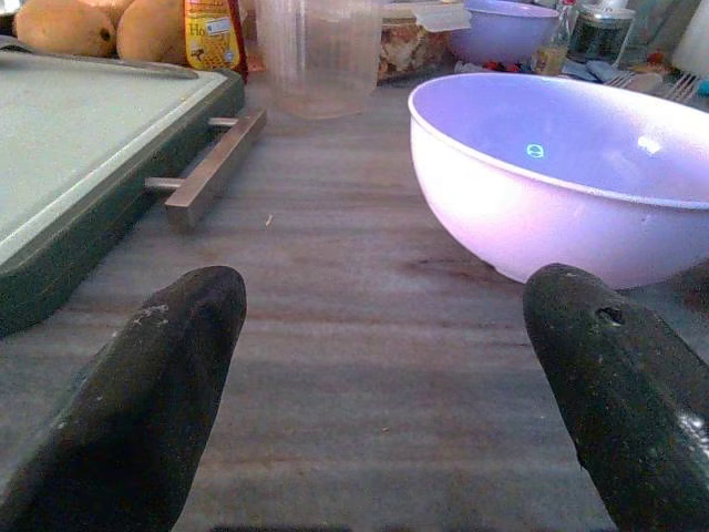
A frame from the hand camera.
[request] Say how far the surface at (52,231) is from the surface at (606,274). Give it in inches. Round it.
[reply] Around 8 inches.
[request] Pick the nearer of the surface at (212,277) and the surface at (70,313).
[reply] It looks like the surface at (212,277) is nearer.
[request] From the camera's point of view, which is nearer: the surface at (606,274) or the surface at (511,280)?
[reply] The surface at (606,274) is closest.
